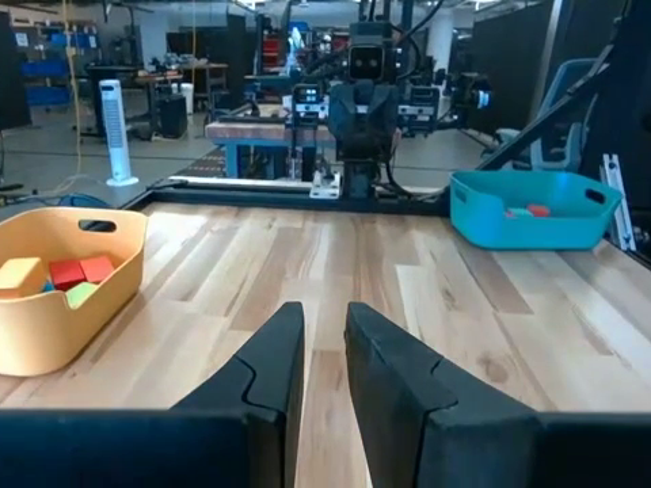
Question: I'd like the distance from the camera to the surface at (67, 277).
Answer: 0.427 metres

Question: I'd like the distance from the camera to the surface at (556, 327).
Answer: 0.448 metres

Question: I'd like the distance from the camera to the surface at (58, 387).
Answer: 0.328 metres

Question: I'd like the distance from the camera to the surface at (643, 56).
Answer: 0.641 metres

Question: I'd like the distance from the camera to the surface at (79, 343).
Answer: 0.359 metres

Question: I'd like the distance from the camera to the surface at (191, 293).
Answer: 0.477 metres

